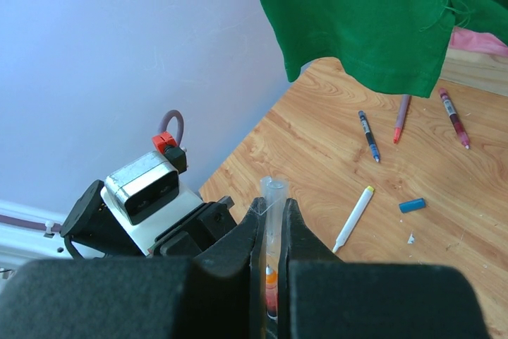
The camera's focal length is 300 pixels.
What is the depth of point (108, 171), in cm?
66.1
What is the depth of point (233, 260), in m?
0.076
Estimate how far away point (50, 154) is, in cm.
59.9
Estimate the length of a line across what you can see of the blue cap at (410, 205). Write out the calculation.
Real span ≈ 3.0 cm
Edges: (400, 208), (425, 202)
Span in the image = √((425 - 400)² + (208 - 202)²) = 26 px
